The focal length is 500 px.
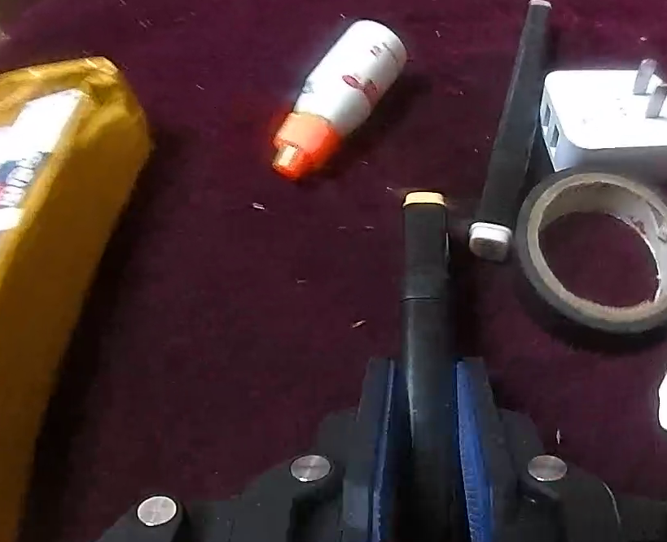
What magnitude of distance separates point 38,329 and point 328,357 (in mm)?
101

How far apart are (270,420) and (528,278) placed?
0.271ft

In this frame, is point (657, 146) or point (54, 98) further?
point (54, 98)

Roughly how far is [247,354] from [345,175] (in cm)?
7.4

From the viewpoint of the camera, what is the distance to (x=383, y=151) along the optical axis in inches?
7.23

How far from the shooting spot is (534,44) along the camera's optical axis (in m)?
0.181

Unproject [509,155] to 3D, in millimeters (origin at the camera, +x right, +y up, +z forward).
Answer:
(57, 38, 155)

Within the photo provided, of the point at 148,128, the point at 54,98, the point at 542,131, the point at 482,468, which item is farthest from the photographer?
the point at 148,128

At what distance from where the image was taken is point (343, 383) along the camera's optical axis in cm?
14.1

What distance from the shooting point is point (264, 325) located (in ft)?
0.512

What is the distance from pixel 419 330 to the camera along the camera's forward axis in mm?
122

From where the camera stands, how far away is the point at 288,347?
0.150 m

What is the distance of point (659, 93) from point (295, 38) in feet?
0.577

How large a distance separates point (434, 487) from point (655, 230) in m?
0.106

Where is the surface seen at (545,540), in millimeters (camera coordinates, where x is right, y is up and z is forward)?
(30, -41, 62)

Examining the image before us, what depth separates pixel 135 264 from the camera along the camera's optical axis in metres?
0.180

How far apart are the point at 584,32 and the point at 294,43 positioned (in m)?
0.147

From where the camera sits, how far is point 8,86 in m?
0.211

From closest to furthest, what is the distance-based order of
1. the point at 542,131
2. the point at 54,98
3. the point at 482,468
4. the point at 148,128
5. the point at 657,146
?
1. the point at 482,468
2. the point at 657,146
3. the point at 542,131
4. the point at 54,98
5. the point at 148,128

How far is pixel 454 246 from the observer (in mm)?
156

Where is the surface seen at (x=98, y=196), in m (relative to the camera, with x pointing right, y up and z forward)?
(-0.093, 0.027, 0.178)

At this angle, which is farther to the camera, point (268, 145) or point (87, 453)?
point (268, 145)

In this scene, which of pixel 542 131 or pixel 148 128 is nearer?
pixel 542 131
